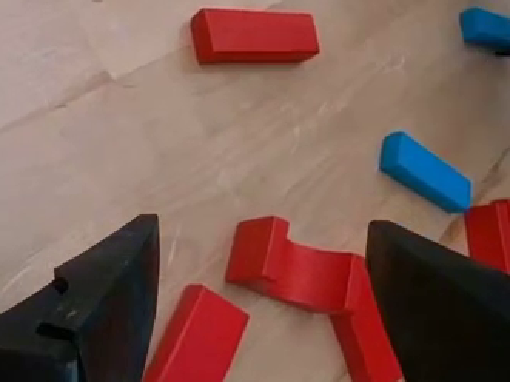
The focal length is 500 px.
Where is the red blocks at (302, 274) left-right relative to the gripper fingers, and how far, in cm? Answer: The horizontal offset in the image from the tool tip to the red blocks at (302, 274) is 3 cm to the right.
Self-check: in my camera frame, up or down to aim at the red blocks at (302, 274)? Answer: In this camera frame, the fingers aim at the red blocks at (302, 274) once they move down.
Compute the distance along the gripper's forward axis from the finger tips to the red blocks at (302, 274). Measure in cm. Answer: Counting only the direction the gripper points, the red blocks at (302, 274) is ahead of the jaw tips by 12 cm.
